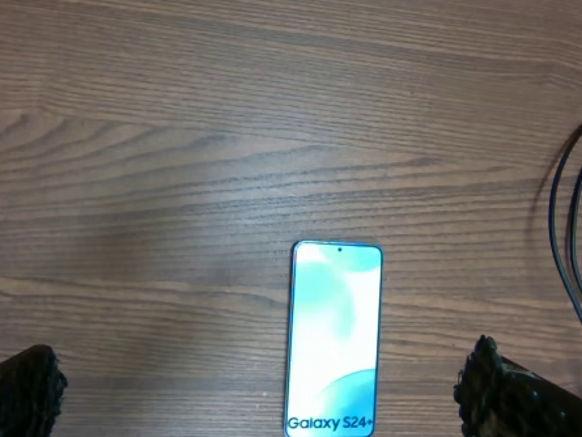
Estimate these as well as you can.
depth at point (158, 217) (centimetres): 32
point (347, 156) depth estimate (centimetres): 36
depth reading for point (559, 139) (centimetres): 41
estimated depth of point (408, 59) (centimetres): 38
